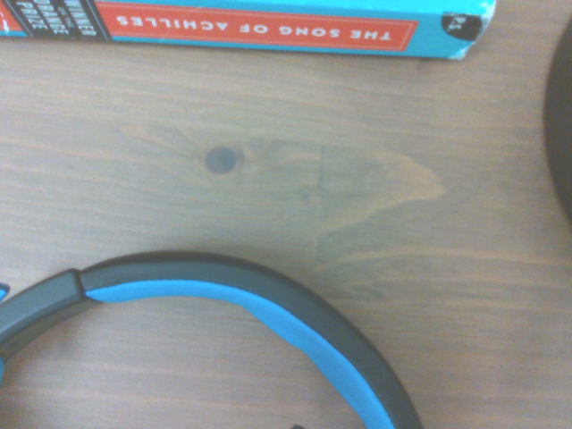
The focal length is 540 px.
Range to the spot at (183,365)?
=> 170 millimeters
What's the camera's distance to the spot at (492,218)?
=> 180 millimeters
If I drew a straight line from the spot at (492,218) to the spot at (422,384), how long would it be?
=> 59 millimeters
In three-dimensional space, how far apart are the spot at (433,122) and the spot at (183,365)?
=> 112 millimeters
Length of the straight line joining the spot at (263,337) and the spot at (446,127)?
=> 91 millimeters
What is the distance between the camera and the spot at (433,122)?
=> 180 millimeters
